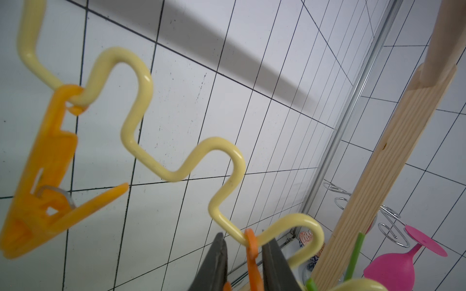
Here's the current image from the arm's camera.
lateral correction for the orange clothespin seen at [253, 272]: Right 0.6 cm
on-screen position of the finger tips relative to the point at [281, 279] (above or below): Above
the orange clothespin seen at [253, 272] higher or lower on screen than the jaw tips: Lower
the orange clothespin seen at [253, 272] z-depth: 7.9 cm
